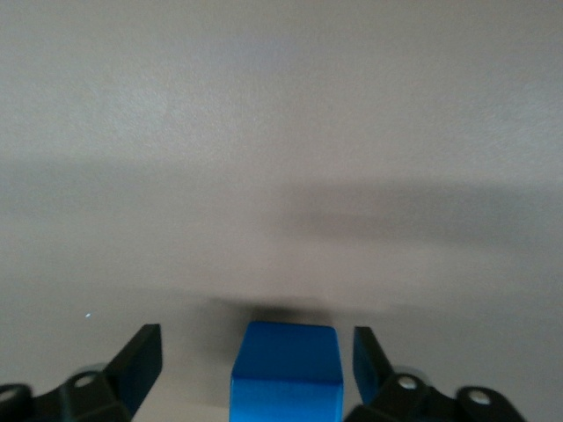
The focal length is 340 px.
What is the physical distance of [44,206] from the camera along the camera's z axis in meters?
0.189

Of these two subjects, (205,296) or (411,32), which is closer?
(411,32)

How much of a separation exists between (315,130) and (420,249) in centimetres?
8.1

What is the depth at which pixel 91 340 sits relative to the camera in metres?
0.200

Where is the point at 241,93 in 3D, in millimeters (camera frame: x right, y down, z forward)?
(-21, -59, 169)

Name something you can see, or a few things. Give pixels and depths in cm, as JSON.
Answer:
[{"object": "blue cube", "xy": [286, 369], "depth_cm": 14.6}]

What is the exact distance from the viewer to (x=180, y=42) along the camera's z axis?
0.168m

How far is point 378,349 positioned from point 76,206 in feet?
0.561

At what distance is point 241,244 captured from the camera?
182mm

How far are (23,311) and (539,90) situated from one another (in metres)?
0.301

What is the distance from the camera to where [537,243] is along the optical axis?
16.9 cm

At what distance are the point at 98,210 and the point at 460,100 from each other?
195mm

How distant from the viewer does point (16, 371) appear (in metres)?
0.209

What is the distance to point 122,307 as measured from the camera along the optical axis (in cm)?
19.5

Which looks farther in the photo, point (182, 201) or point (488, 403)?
point (182, 201)

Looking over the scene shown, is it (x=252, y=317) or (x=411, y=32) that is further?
(x=252, y=317)

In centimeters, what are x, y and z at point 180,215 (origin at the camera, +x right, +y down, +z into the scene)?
(-5.5, 0.2, 18.3)

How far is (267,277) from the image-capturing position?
0.184 m
